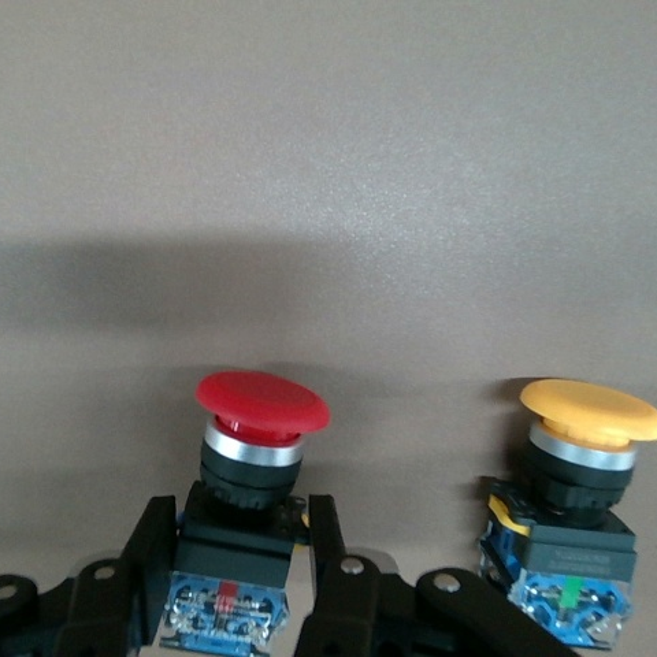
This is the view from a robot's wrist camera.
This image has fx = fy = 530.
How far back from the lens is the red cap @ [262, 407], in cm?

14.4

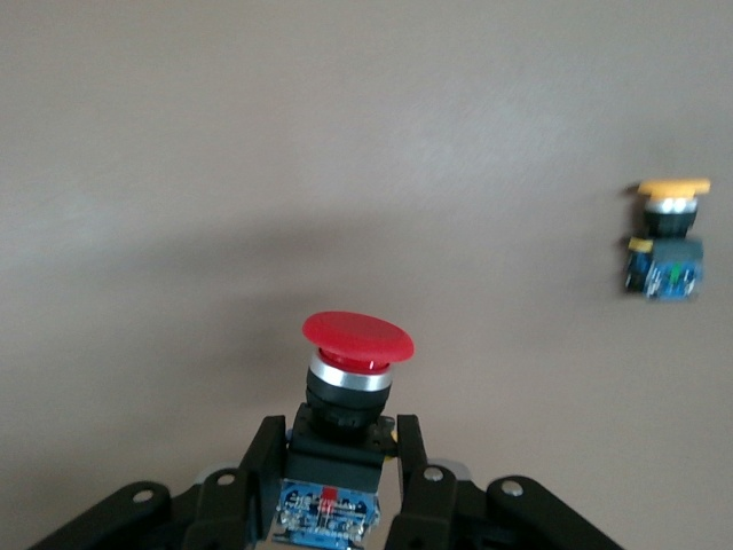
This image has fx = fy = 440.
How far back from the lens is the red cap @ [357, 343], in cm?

14.6

